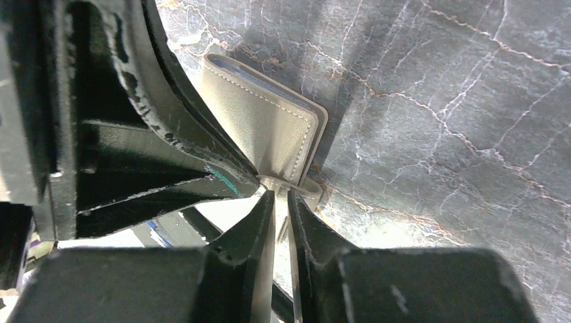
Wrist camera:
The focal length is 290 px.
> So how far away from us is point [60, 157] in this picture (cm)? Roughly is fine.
7 cm.
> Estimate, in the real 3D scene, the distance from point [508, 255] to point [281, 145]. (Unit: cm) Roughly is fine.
11 cm.
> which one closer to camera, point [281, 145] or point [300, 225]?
Point [300, 225].
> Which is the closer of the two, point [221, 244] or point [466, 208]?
Point [221, 244].
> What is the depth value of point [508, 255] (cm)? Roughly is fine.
11 cm.
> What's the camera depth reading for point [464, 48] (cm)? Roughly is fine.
10 cm.
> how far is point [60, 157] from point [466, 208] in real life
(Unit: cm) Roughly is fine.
14 cm.
